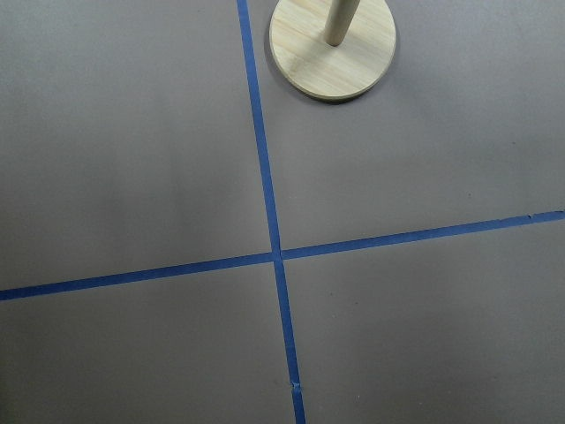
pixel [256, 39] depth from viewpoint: 412 millimeters
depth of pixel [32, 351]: 404 millimeters
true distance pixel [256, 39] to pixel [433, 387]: 396 millimeters
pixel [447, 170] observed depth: 420 millimeters
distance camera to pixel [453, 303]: 420 millimeters
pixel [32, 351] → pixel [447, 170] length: 453 millimeters
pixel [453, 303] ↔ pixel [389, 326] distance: 70 millimeters
